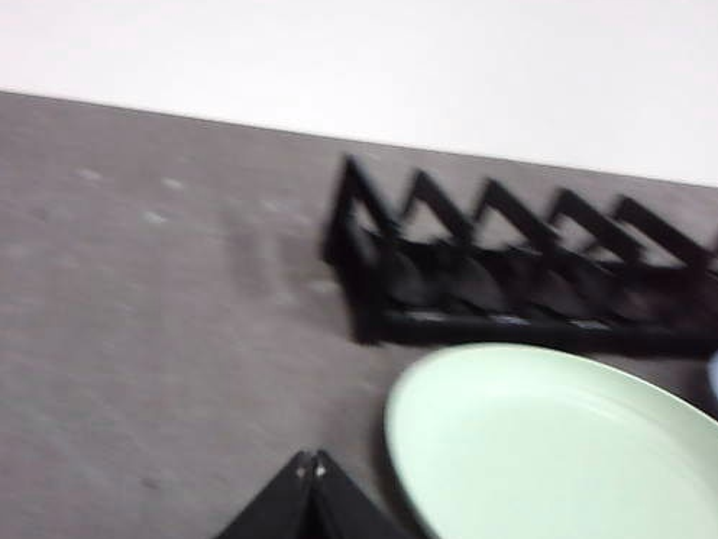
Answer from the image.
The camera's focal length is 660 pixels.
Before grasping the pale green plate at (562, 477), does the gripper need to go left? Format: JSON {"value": false}
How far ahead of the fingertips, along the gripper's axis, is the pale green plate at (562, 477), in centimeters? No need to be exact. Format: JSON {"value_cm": 16}
